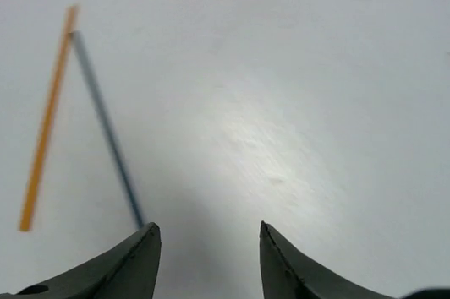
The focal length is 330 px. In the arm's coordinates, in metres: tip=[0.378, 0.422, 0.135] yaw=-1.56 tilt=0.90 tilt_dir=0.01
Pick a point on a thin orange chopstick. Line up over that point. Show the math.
Thin orange chopstick: pixel (24, 225)
Where the gripper would land: (215, 216)
Error right in the image ≈ -0.153 m
Error up in the image ≈ -0.009 m
Image right, in the arm's axes = (cos(yaw), sin(yaw)) = (cos(-1.56), sin(-1.56)) = (0.011, -1.000)
Image up, in the arm's axes = (-sin(yaw), cos(yaw)) = (1.000, 0.011)
Move = error right × image right + error up × image up = -0.153 × (0.011, -1.000) + (-0.009) × (1.000, 0.011) = (-0.011, 0.153) m
Target = tip + move = (0.378, 0.422) + (-0.011, 0.153) = (0.367, 0.575) m
Distance to move = √((-0.011)² + 0.153²) = 0.153 m
Lined up before moving (within 0.02 m)? 0.153 ≥ 0.02, so no
